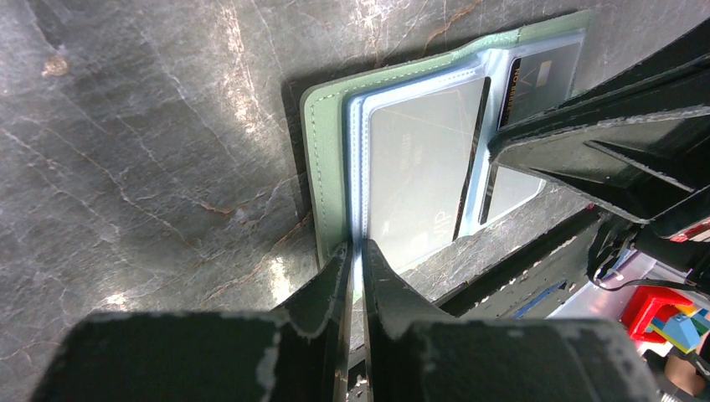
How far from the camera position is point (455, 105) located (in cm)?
13.6

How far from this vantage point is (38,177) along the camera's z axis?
0.267 feet

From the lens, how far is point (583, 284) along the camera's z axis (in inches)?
16.73

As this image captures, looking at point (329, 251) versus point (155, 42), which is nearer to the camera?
point (155, 42)

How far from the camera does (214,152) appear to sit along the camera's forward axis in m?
0.10

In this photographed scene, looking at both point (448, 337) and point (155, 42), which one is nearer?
point (448, 337)

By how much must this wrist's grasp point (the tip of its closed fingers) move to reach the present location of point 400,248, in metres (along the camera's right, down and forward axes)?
(0.020, 0.002, 0.011)

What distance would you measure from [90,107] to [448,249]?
17.4 cm

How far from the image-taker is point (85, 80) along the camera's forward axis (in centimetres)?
7.8

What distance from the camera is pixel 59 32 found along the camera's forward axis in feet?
0.24

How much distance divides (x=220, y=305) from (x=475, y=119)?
12.1cm

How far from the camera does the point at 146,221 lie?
0.10 m

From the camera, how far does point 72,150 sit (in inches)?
3.25

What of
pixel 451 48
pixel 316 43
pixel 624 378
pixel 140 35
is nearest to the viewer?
pixel 624 378

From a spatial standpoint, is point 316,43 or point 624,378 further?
point 316,43

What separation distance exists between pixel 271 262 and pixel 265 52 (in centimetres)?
7.3

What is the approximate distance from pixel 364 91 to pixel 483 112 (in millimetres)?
61

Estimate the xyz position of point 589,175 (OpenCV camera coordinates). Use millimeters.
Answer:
(102, -12, 160)

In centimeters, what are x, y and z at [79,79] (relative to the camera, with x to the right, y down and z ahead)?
(-6.1, -2.7, 7.8)

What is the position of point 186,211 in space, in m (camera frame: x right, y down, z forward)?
(-0.051, 0.003, 0.105)

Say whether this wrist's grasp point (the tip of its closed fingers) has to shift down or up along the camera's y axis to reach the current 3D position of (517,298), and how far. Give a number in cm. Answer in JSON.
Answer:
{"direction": "down", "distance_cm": 6.6}

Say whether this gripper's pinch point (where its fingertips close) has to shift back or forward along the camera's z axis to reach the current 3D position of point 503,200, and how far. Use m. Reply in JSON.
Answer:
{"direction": "forward", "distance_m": 0.047}

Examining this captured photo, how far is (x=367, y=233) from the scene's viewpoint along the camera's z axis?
143mm

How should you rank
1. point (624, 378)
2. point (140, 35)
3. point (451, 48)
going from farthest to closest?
point (451, 48) → point (140, 35) → point (624, 378)

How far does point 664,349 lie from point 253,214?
5.189ft

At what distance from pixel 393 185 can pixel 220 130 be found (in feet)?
0.21

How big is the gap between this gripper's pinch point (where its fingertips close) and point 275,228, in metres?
0.04
